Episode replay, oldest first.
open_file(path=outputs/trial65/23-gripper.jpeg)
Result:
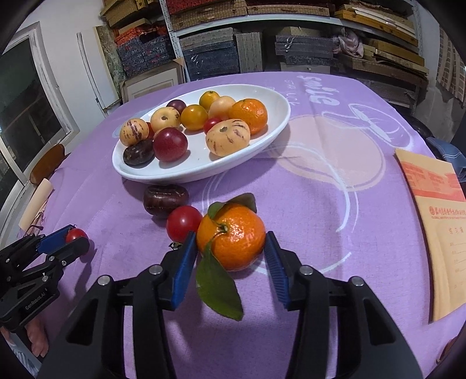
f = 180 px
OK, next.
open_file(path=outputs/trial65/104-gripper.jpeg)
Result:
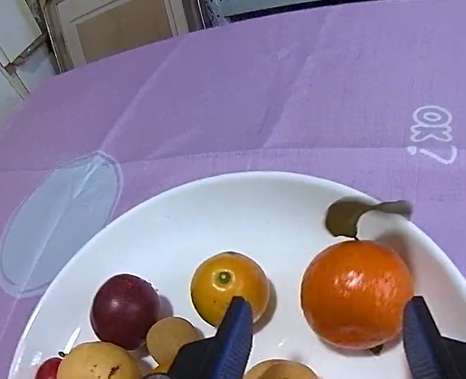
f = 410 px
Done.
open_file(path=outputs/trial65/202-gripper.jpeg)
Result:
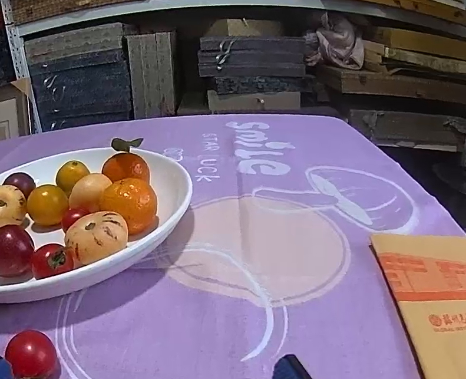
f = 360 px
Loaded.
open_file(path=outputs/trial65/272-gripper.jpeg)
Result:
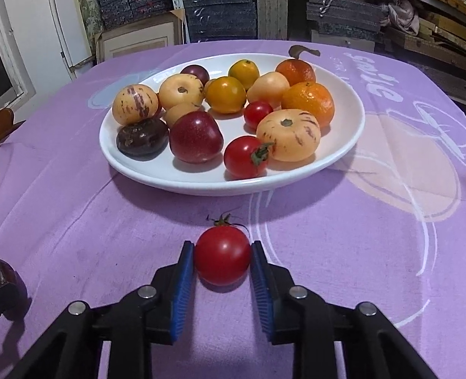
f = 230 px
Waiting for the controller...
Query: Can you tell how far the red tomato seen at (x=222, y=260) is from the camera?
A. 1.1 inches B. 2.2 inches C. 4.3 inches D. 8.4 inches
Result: C
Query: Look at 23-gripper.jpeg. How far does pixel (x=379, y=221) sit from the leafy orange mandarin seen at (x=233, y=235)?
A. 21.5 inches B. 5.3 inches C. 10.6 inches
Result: B
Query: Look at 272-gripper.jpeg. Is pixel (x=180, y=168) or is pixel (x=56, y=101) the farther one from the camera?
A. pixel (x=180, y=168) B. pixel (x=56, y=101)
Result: B
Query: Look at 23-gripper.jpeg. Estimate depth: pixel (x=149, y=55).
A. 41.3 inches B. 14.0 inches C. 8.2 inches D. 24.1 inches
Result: A
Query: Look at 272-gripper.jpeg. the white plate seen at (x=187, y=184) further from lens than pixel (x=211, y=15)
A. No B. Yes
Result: A
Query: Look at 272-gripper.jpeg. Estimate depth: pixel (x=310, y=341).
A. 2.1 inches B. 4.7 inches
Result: A
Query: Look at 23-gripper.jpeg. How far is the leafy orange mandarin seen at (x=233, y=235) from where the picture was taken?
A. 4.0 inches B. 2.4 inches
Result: A
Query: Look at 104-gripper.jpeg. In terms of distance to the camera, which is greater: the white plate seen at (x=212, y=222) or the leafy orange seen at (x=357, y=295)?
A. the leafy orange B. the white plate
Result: B
